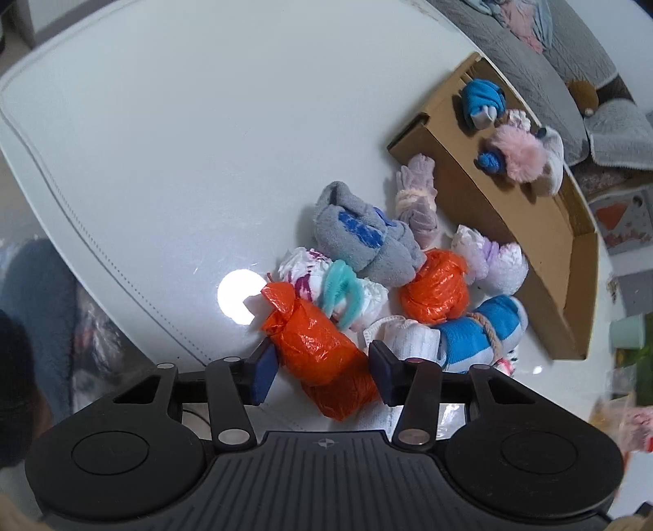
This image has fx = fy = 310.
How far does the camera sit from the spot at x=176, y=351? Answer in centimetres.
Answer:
15.2
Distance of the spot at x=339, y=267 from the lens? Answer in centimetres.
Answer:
15.7
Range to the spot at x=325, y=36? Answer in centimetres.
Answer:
23.4
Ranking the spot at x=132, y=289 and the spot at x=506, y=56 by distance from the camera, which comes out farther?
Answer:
spot at x=506, y=56
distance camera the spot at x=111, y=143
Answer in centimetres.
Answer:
14.8
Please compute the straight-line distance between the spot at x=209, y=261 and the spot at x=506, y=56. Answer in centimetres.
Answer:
119.4
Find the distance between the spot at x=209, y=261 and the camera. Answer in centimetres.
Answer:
16.7
